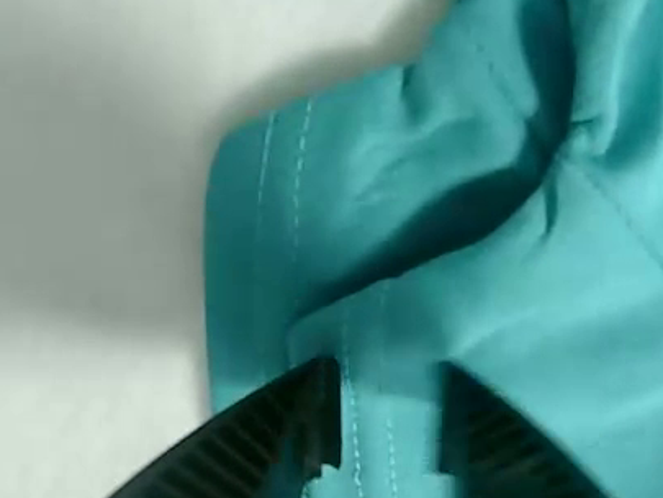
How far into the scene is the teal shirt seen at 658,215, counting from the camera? 12.1 cm.
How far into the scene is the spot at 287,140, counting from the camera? 11.7 cm.
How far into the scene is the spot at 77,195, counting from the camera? 12.0 cm.
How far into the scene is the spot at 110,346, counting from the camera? 12.7 cm.
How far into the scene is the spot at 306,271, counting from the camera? 12.2 cm.
